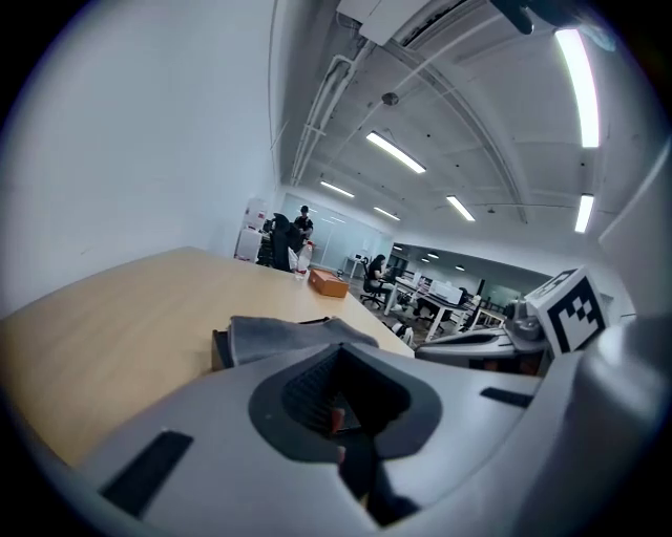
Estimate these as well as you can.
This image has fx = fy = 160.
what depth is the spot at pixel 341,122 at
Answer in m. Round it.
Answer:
2.5
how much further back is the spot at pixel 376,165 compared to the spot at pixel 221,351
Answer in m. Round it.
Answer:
3.6
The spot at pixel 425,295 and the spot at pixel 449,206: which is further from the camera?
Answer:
spot at pixel 449,206
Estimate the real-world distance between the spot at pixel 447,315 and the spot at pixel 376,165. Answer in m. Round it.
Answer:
4.0
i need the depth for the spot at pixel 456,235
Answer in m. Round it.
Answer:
4.2
